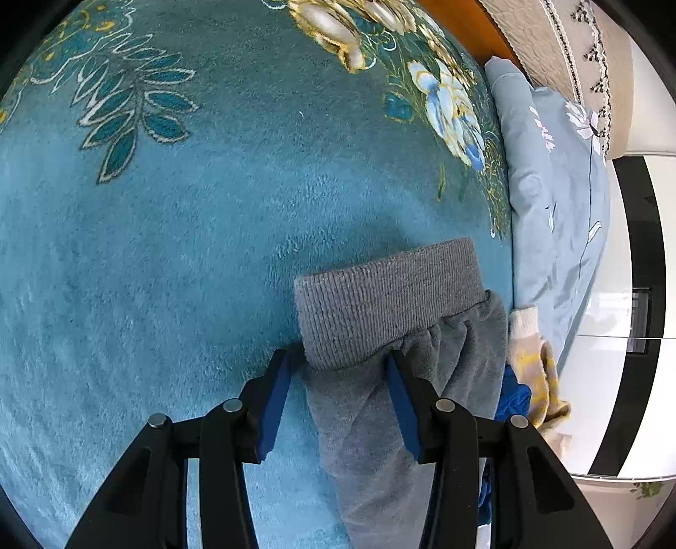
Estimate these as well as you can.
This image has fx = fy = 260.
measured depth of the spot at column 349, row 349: 4.5 in
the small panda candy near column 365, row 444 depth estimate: not in view
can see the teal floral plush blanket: yes
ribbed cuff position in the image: column 389, row 304
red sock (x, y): no red sock in view
